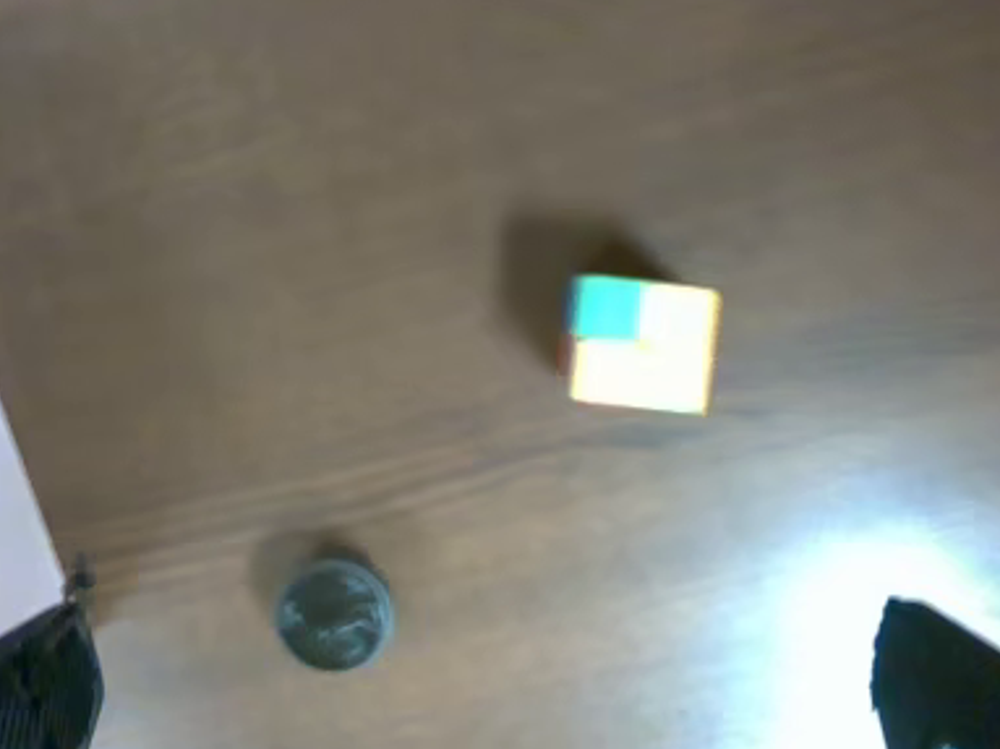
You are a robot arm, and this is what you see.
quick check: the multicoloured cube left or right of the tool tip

right

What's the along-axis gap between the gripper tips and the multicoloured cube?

237 mm

